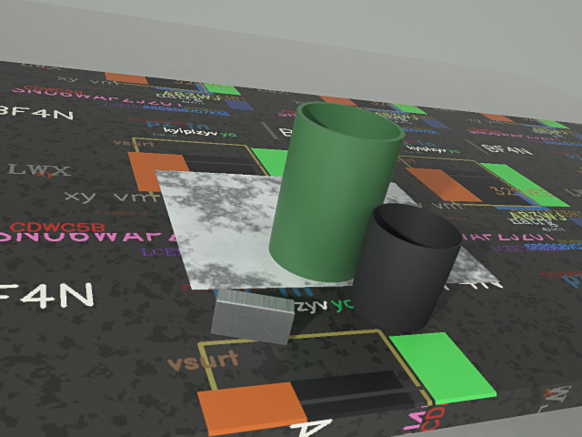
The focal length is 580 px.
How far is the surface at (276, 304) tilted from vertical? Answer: ~89°
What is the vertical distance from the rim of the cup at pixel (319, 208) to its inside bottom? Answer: ~126 millimeters
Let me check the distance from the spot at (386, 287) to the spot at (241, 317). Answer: ~115 millimeters
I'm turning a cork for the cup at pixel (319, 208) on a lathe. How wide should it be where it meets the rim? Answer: ~84 millimeters
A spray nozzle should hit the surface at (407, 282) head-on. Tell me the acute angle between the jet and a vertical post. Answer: ~88°
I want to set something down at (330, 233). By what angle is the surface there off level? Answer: ~89°
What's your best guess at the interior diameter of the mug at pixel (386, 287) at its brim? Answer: ~71 millimeters
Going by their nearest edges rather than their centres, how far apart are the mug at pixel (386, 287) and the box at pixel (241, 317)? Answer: ~69 millimeters
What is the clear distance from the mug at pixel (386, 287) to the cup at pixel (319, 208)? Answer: ~5 millimeters
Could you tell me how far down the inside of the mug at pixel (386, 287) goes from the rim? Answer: ~74 millimeters
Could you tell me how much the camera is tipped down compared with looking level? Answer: ~26°
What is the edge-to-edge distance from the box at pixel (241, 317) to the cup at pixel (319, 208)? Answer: ~78 millimeters
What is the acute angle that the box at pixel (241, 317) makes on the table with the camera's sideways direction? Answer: ~1°
